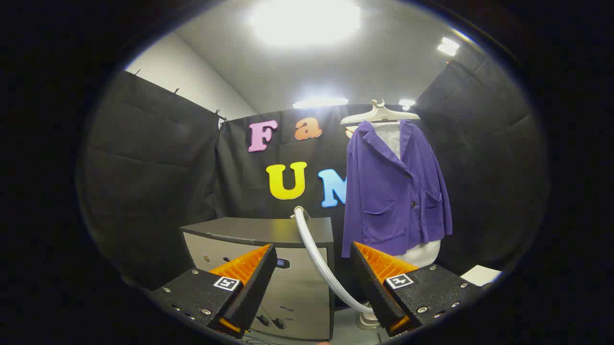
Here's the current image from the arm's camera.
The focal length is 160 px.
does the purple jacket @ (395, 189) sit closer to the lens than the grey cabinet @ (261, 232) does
Nope
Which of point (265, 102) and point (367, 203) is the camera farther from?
Point (265, 102)
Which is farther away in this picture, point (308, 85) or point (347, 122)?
Point (308, 85)
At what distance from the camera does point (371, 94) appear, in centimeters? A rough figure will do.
246 cm
